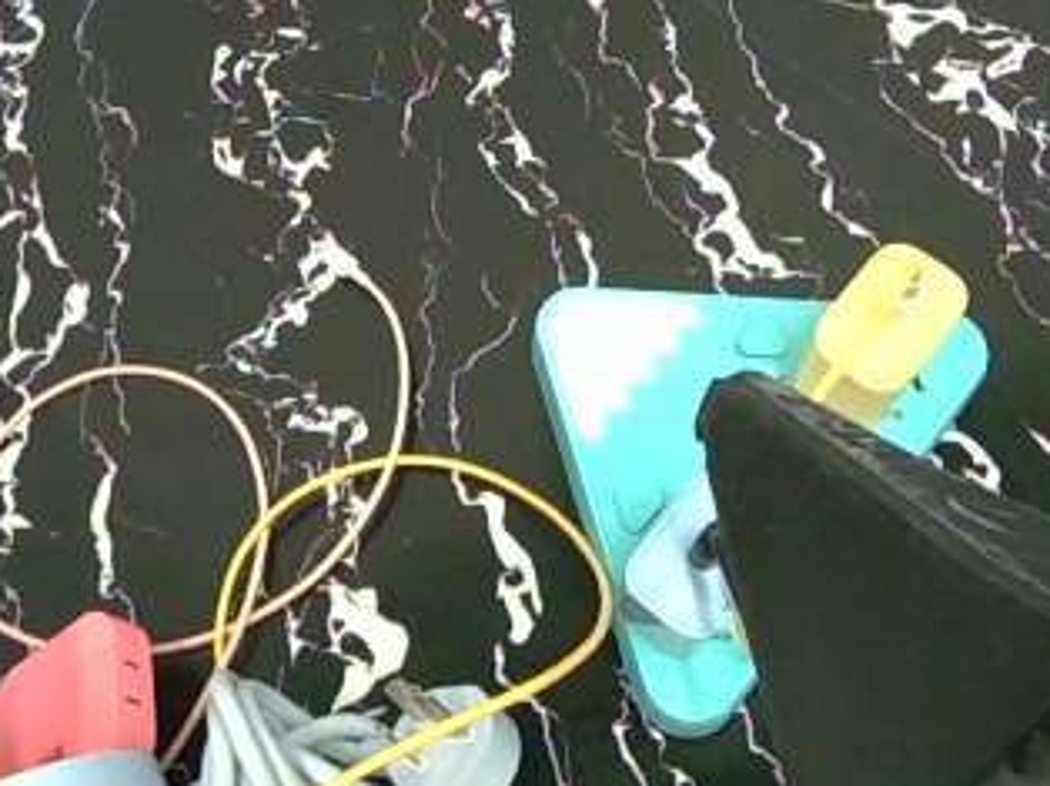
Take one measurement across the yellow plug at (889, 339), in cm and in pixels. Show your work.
True span ≈ 2.8 cm
Endpoints: (838, 301), (924, 365)
Apparent span = √((924 − 838)² + (365 − 301)²) = 107 px
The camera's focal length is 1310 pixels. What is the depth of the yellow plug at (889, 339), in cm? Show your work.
Distance from the camera = focal length × true span ÷ apparent span = 1310 × 2.8 ÷ 107 = 34.3 cm
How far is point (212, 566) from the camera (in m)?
0.458
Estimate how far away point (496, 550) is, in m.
0.430
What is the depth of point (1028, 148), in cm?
45.1
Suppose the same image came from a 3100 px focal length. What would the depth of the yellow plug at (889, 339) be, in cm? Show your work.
Distance from the camera = focal length × true span ÷ apparent span = 3100 × 2.8 ÷ 107 = 81.1 cm
